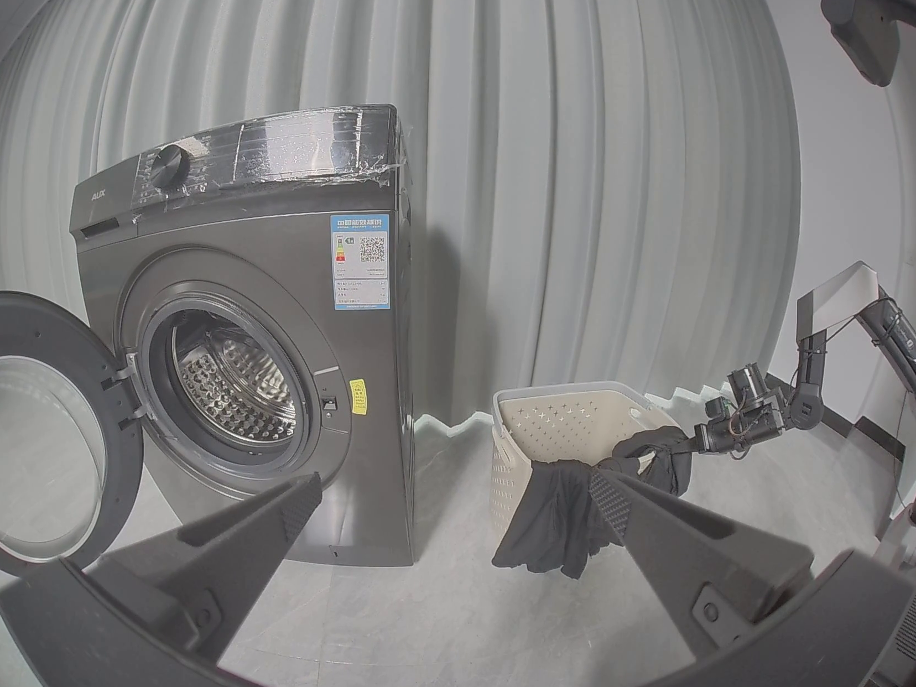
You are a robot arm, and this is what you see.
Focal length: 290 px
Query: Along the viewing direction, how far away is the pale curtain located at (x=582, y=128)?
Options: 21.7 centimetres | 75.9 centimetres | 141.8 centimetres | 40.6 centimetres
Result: 75.9 centimetres
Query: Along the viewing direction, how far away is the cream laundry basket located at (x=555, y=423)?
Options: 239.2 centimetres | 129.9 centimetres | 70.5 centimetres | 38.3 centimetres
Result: 70.5 centimetres
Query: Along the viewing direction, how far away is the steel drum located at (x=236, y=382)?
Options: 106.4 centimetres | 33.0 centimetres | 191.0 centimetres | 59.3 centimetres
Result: 59.3 centimetres
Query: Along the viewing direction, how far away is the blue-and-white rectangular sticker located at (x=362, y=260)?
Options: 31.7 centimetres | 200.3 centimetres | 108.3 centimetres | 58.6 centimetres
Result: 31.7 centimetres
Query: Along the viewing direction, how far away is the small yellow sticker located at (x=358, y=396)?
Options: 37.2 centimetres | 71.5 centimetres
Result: 37.2 centimetres
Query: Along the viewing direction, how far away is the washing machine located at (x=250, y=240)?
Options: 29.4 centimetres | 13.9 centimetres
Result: 29.4 centimetres
